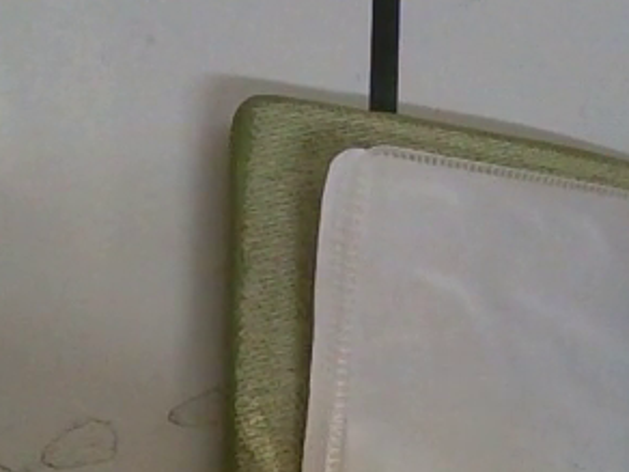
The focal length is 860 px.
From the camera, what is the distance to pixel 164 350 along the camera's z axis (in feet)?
0.29

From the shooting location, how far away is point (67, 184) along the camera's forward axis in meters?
0.09

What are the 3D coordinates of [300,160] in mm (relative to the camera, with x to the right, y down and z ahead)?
(-1, -8, 99)

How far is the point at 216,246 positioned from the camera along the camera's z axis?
0.305ft

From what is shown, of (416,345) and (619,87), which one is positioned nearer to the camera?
(416,345)

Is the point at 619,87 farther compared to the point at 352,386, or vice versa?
the point at 619,87

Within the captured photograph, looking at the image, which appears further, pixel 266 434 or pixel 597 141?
pixel 597 141

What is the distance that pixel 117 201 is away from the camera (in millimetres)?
89

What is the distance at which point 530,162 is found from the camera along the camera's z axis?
11.1 centimetres

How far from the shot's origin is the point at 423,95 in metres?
0.11

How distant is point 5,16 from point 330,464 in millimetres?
56

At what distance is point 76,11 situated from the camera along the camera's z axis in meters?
0.09

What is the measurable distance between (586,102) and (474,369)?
44 mm

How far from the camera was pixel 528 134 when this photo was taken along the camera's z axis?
0.377ft

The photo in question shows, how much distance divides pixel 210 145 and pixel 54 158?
0.64 inches

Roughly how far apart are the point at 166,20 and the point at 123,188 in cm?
1.9

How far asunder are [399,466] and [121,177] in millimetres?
44

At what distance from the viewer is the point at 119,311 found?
8.7 cm

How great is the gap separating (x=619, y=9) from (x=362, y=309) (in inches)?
2.50

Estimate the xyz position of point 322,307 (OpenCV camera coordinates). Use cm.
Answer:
(0.1, 0.8, 9.5)

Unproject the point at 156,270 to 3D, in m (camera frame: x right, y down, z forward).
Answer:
(-0.016, 0.004, 0.090)
